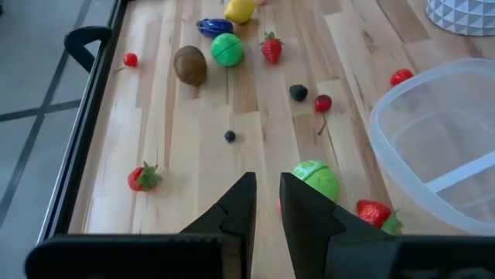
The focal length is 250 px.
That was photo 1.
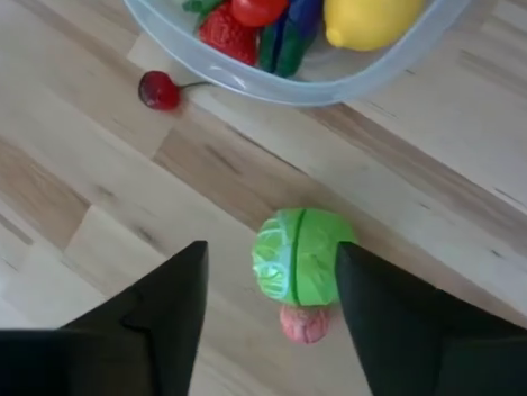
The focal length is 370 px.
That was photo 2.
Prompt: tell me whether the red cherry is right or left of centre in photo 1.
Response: Right.

